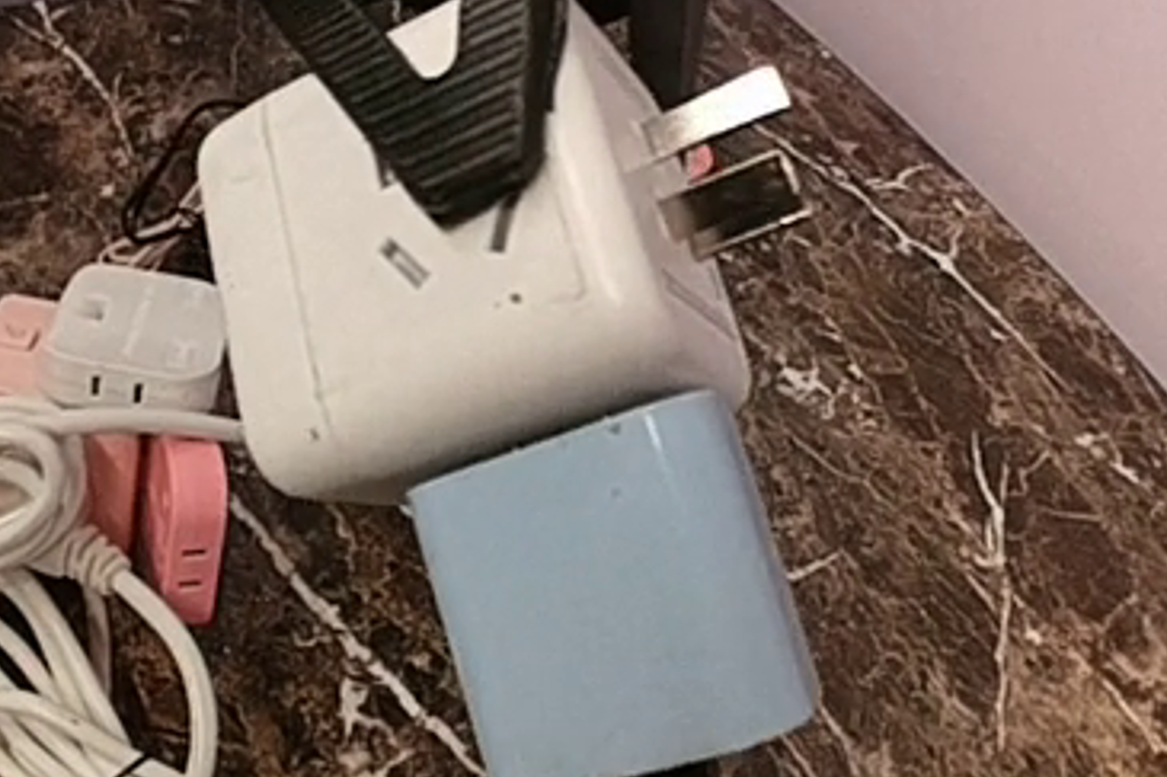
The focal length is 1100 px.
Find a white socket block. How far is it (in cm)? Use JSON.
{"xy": [407, 350], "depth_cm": 12.9}
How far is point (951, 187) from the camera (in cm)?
65.1
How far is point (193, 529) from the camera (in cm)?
30.4
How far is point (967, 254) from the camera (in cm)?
60.5
